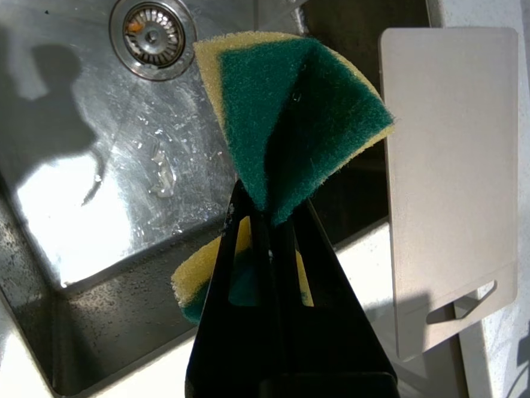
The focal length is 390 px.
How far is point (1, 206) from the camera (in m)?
0.40
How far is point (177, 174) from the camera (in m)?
0.54
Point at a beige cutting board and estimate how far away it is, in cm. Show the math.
Pixel: (449, 67)
Opposite edges: (448, 29), (451, 335)
Size in the image = √((451 − 448)² + (335 − 29)²) = 306 px
Physical size ≈ 37.7 cm
Depth = focal length × physical size / size in the image = 390 × 37.7 / 306 = 48.0 cm
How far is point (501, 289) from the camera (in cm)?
54.7
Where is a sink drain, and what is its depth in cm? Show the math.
Pixel: (151, 22)
Opposite edges: (110, 34), (194, 34)
Size in the image = 194 − 110 = 84 px
Physical size ≈ 11.3 cm
Depth = focal length × physical size / size in the image = 390 × 11.3 / 84 = 52.5 cm
